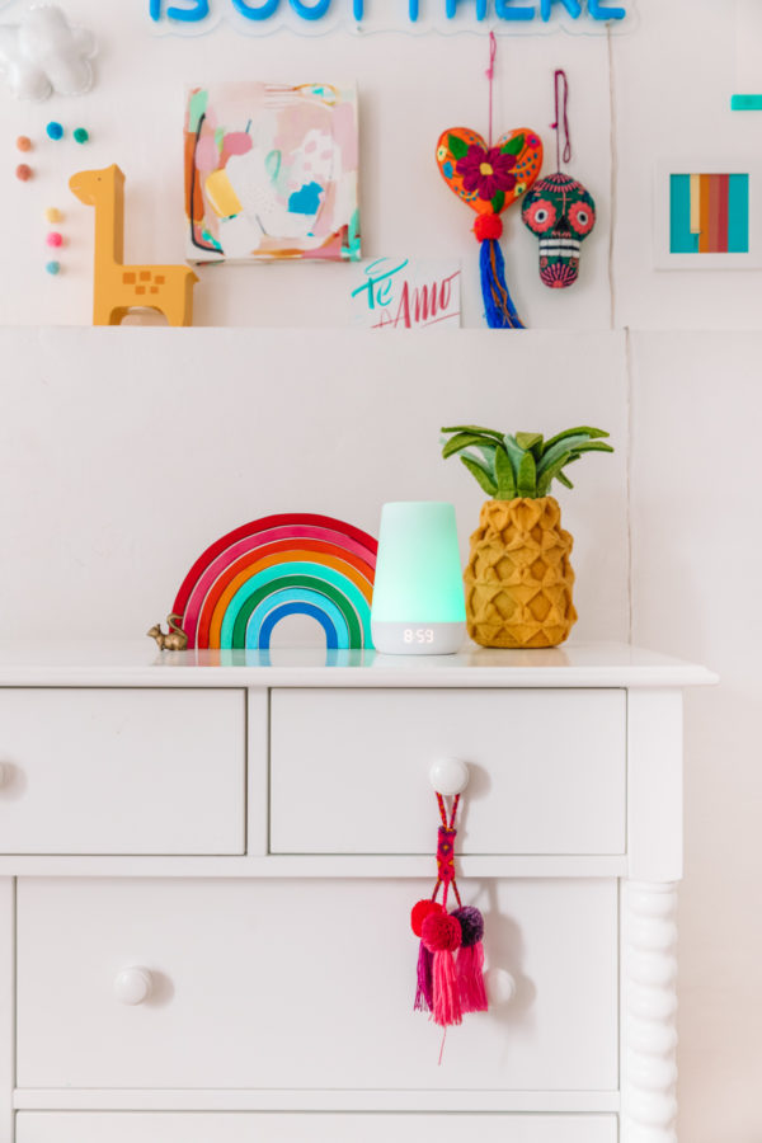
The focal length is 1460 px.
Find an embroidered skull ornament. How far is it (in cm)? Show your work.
Pixel: (559, 225)
Endpoints: (559, 170), (560, 288)
Size in the image = √((560 - 559)² + (288 - 170)²) = 118 px
Physical size ≈ 14.1 cm
Distance from the camera = focal length · physical size / size in the image = 1460 · 14.1 / 118 = 174.5 cm
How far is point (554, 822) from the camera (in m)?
1.371
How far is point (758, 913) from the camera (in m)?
1.740
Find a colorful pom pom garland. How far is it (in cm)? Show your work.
Pixel: (448, 939)
Endpoints: (441, 794), (448, 1025)
Size in the image = √((448 - 441)² + (1025 - 794)²) = 231 px
Physical size ≈ 21.2 cm
Distance from the camera = focal length · physical size / size in the image = 1460 · 21.2 / 231 = 134.0 cm
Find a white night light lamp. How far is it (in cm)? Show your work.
Pixel: (418, 582)
Endpoints: (418, 501), (418, 654)
Size in the image = 654 - 501 = 153 px
Physical size ≈ 15.7 cm
Distance from the camera = focal length · physical size / size in the image = 1460 · 15.7 / 153 = 149.8 cm
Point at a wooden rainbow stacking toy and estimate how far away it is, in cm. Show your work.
Pixel: (280, 582)
Endpoints: (175, 602), (374, 567)
Size in the image = √((374 - 175)² + (602 - 567)²) = 202 px
Physical size ≈ 22.7 cm
Distance from the camera = focal length · physical size / size in the image = 1460 · 22.7 / 202 = 164.1 cm
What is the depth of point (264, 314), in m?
1.770
